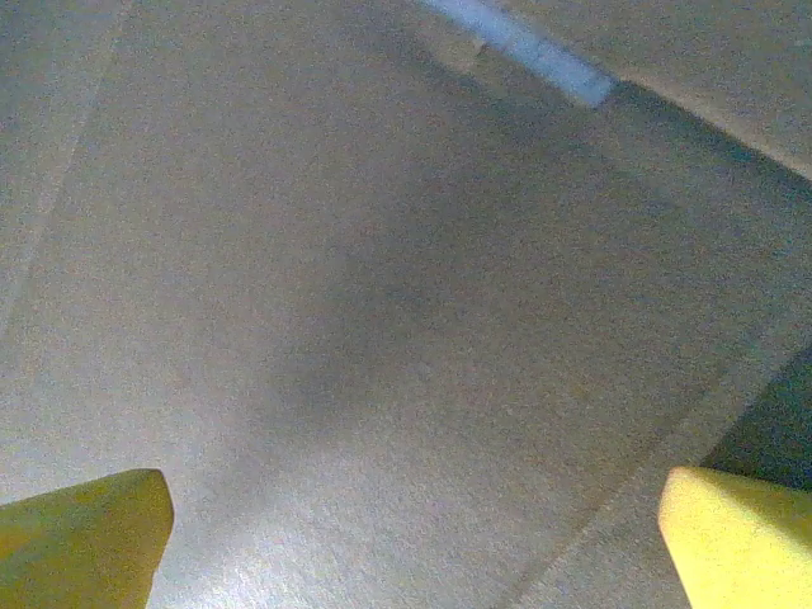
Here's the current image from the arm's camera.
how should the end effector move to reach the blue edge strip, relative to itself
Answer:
Right by 1.7 centimeters; up by 7.8 centimeters; forward by 4.2 centimeters.
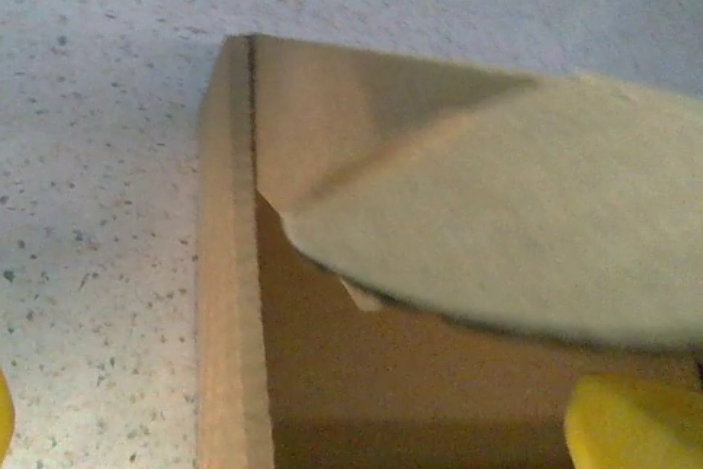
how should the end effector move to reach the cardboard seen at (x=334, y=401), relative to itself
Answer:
Right by 1.9 centimeters; down by 9.7 centimeters; forward by 9.0 centimeters.
